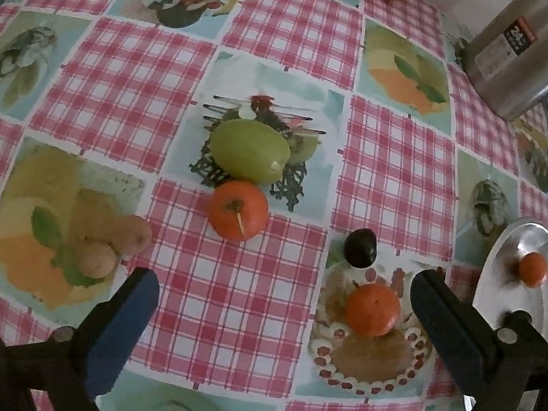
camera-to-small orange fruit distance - 6.6 inches
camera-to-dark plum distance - 7.6 inches
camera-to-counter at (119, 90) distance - 8.0 inches
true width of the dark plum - 0.9 inches
